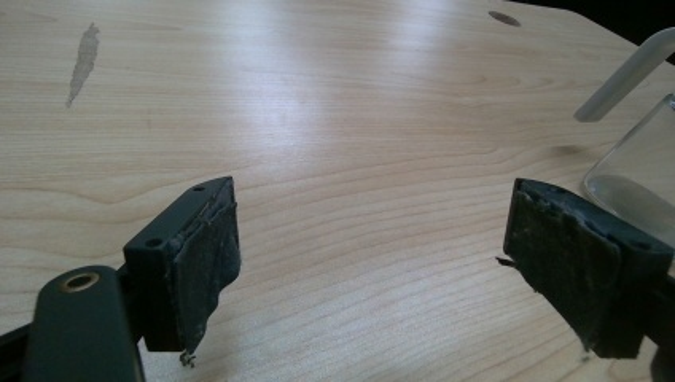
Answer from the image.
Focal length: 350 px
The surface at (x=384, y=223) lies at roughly 160 mm from the camera.
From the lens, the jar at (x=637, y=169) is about 186 mm away.
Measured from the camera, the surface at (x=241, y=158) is 167 mm away.
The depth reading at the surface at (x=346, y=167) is 180 mm.
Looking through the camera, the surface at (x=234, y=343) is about 109 mm away.
